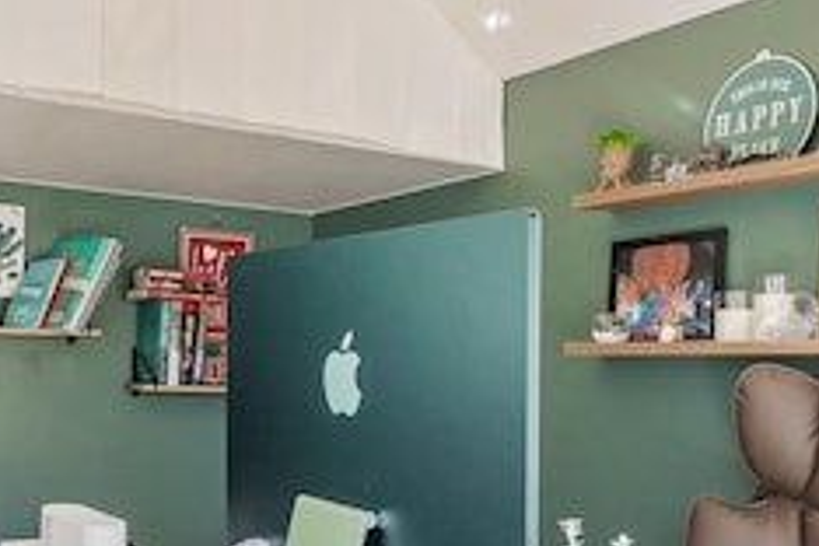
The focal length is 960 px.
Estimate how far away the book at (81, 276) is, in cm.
294.7
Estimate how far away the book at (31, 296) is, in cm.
290.8
